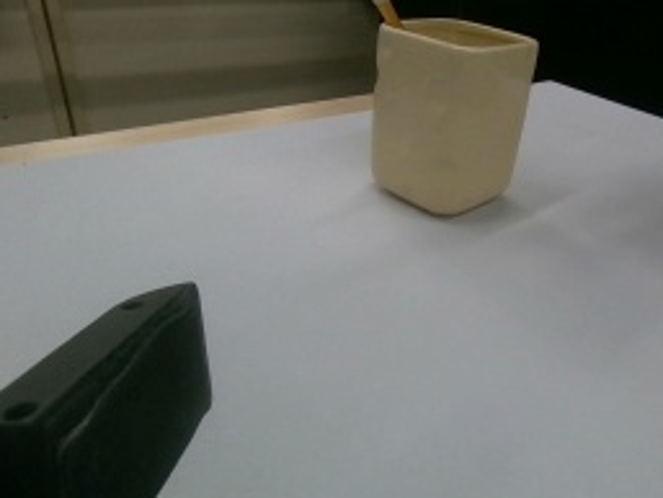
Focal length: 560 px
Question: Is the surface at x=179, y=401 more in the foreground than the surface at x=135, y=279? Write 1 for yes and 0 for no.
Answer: 1

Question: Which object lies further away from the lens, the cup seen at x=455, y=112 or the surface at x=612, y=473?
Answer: The cup seen at x=455, y=112.

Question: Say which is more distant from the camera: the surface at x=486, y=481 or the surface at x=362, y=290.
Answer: The surface at x=362, y=290.

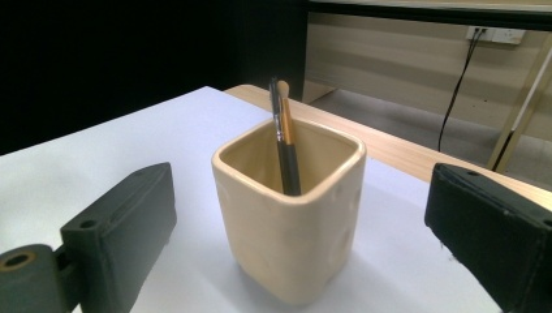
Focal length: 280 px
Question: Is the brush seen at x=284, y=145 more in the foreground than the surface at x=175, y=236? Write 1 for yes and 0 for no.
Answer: 1

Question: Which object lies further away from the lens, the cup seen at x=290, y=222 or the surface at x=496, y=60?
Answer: The surface at x=496, y=60.

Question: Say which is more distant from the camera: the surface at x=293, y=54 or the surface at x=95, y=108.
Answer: The surface at x=293, y=54.

